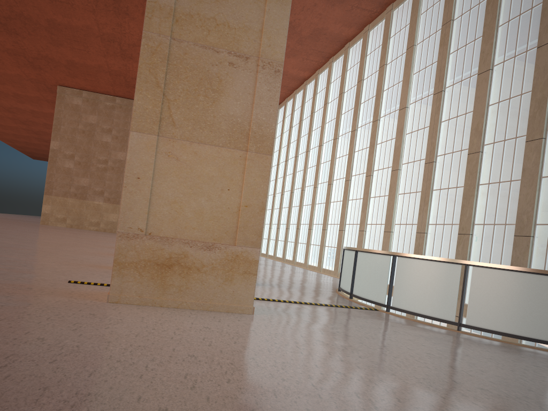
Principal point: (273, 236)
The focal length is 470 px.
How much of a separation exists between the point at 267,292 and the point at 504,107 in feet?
40.6

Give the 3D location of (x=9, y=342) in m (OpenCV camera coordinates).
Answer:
(-3.30, 1.32, 5.92)

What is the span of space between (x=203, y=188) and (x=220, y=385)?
5602 millimetres

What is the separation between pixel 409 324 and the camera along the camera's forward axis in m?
12.0

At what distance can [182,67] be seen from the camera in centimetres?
991

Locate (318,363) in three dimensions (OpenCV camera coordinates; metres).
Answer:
(0.64, 1.82, 6.80)

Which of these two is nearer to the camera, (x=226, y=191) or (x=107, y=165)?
(x=226, y=191)

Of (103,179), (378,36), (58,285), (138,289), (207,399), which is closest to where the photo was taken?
(207,399)

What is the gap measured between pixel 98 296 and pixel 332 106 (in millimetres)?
31446

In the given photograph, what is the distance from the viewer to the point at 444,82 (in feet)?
75.9

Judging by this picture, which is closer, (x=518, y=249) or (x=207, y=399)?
(x=207, y=399)

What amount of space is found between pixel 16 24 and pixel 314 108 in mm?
26807

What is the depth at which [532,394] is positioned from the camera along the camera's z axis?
21.5ft

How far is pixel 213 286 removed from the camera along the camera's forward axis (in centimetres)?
1017

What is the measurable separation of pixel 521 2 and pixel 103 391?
69.5 ft

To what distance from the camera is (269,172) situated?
34.2 feet

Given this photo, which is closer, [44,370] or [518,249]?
[44,370]

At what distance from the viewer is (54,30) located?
40996mm

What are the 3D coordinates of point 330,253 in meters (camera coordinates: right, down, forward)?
(4.15, 1.24, 34.79)

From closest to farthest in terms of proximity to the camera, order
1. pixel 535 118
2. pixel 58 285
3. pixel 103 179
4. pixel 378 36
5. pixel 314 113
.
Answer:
1. pixel 58 285
2. pixel 535 118
3. pixel 378 36
4. pixel 314 113
5. pixel 103 179

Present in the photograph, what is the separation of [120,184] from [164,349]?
5798 cm

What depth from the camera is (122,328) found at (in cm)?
747

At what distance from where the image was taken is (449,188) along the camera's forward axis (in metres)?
21.8
